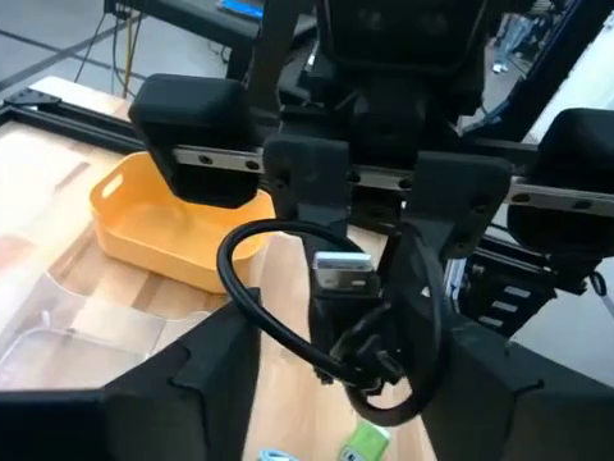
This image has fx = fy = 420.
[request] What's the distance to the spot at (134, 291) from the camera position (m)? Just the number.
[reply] 0.462
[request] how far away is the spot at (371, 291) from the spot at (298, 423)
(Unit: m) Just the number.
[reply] 0.339
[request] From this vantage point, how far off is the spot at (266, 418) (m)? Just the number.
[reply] 0.399
